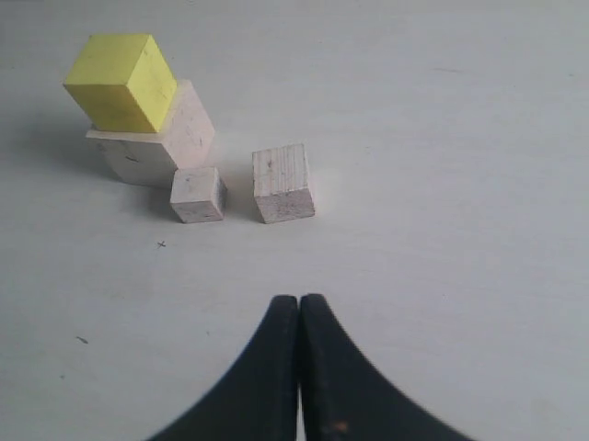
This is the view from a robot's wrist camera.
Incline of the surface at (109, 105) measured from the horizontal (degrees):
89°
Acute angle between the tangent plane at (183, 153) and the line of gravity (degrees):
1°
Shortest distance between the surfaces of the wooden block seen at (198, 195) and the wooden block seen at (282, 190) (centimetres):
3.7cm
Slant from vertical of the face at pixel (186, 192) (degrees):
90°
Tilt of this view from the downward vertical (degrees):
31°
